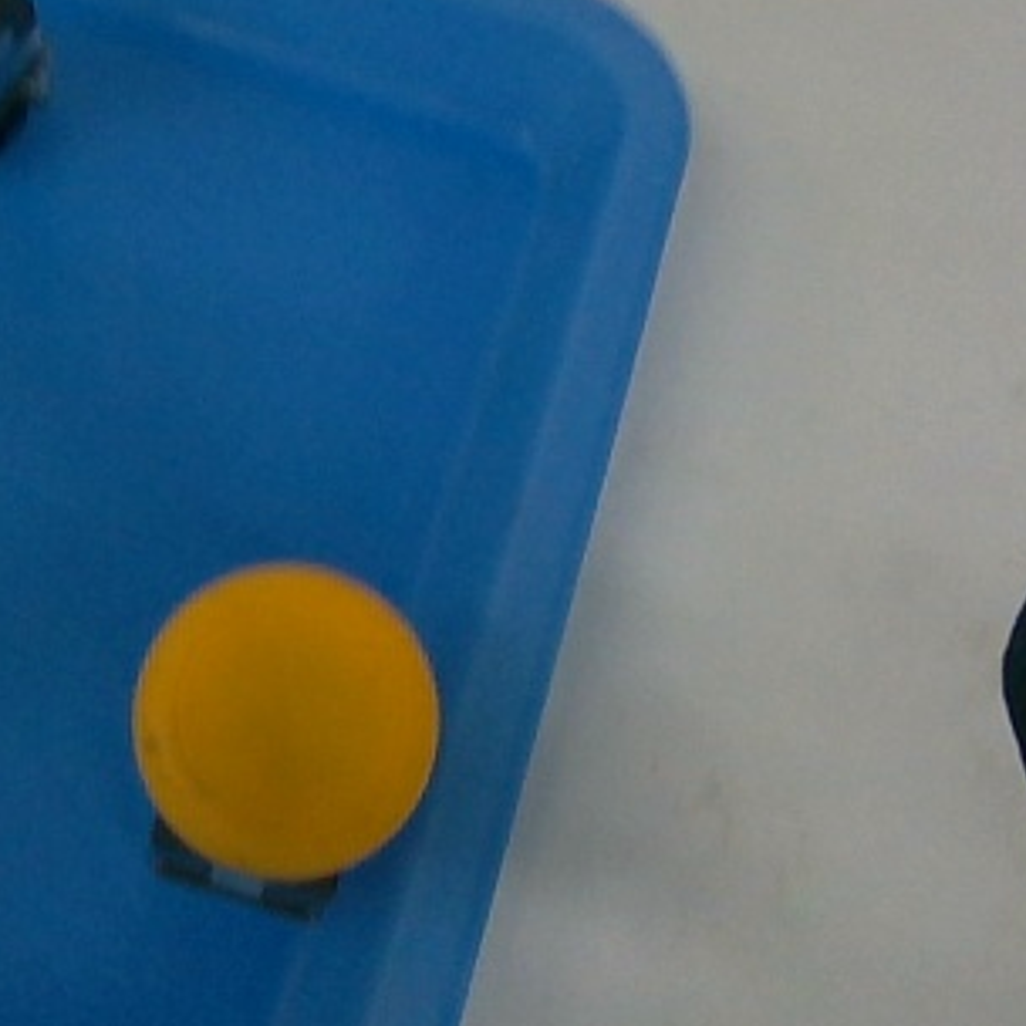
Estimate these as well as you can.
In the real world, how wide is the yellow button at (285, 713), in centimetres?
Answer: Approximately 3.7 cm.
